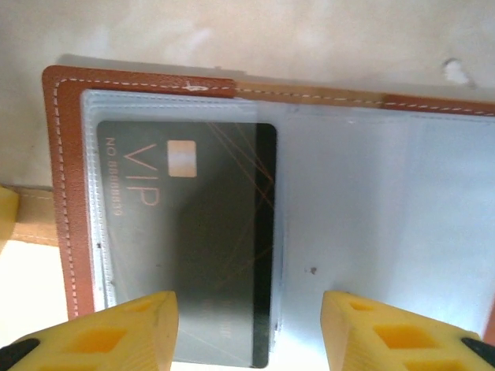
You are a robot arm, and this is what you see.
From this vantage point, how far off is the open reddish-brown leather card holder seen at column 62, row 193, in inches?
Around 4.1 inches
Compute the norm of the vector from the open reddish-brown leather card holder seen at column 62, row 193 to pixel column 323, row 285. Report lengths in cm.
Around 9.3 centimetres
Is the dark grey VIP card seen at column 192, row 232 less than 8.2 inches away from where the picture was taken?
Yes
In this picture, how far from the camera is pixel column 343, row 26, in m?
Around 0.090 metres
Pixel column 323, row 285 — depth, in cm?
Around 10.3 centimetres
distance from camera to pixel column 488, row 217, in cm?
Around 9.7 centimetres
